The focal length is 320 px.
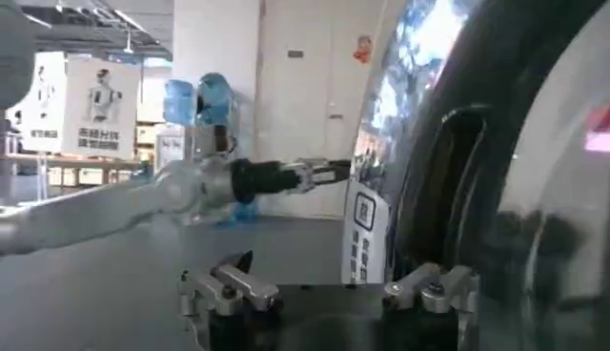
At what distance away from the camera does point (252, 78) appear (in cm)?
252.1

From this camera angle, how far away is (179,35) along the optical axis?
2.479 m

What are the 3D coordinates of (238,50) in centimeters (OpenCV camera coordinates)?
(-55.5, -104.2, 249.4)

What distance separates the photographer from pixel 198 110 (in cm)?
232.5

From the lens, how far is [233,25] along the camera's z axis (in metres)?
2.472

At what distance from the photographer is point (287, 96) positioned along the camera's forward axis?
2572 mm

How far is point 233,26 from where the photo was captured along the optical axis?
97.36 inches

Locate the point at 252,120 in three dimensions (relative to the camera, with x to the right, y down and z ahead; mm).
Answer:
(-458, -493, 2555)

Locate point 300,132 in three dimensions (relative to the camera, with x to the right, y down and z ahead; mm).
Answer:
(-66, -411, 2628)

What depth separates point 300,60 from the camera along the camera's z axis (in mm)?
2542

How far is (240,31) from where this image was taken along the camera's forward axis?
2.479m

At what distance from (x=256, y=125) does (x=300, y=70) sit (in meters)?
0.570

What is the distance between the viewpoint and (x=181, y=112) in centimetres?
226.6
